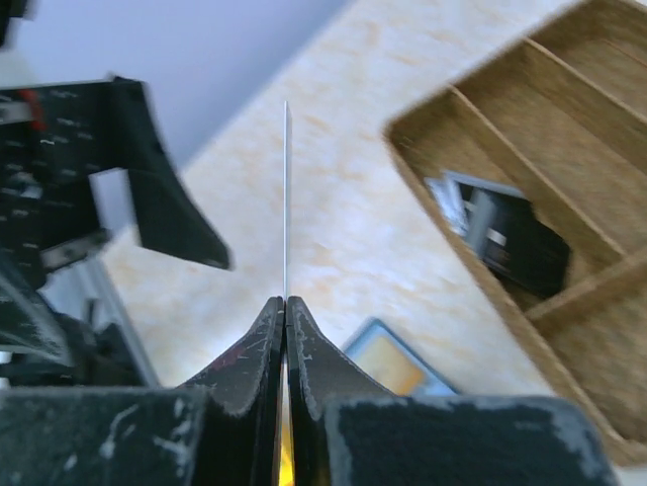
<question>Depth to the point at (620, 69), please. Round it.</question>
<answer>18 inches</answer>
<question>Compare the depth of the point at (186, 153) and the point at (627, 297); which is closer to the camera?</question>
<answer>the point at (627, 297)</answer>
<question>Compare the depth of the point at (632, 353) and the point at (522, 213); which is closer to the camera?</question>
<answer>the point at (632, 353)</answer>
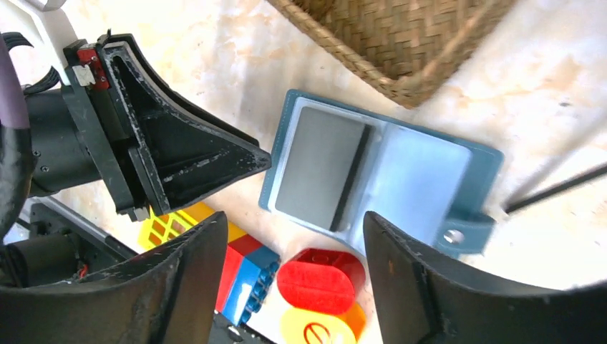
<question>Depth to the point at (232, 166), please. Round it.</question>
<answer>9 inches</answer>
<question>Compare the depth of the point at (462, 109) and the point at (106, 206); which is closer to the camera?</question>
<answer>the point at (462, 109)</answer>
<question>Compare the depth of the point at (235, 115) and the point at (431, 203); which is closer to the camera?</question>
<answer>the point at (431, 203)</answer>
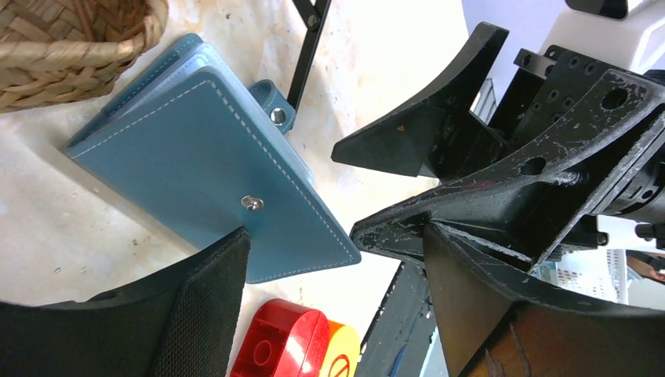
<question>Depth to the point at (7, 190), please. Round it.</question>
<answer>5 inches</answer>
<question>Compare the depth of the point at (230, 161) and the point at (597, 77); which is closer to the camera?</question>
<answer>the point at (230, 161)</answer>
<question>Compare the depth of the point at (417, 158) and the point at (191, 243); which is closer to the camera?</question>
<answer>the point at (191, 243)</answer>
